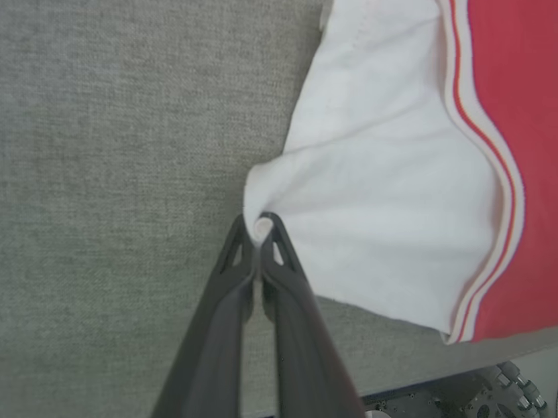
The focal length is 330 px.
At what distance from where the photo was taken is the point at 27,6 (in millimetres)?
85

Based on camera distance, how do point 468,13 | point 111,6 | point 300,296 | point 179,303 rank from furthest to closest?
point 468,13 > point 179,303 > point 111,6 > point 300,296

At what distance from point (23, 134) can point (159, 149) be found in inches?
1.59

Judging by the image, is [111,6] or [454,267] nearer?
[111,6]

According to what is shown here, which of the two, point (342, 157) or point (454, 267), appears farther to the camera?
point (454, 267)

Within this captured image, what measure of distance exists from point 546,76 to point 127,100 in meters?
0.20

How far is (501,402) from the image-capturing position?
17.19 inches

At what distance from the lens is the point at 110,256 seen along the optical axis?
0.10 metres

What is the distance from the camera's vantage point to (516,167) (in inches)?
6.33

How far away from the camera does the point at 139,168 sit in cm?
10.4

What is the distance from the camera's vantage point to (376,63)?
12.8cm

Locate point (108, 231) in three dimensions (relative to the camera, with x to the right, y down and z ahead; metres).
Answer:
(-0.056, 0.007, 0.104)

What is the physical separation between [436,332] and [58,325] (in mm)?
172

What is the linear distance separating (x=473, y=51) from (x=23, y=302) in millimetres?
198

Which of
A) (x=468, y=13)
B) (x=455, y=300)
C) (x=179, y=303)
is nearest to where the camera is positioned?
(x=179, y=303)

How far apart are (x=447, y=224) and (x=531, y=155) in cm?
6.5

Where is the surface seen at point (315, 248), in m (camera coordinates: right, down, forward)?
(0.013, 0.015, 0.125)

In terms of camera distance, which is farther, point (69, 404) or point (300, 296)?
point (69, 404)

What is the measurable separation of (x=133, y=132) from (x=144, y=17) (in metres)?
0.04

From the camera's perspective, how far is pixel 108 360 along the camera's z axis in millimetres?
112

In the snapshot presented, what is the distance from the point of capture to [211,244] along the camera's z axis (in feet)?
0.39

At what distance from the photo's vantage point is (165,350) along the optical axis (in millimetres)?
120

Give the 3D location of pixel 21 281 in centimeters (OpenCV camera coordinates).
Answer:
(-8.2, 2.3, 9.6)
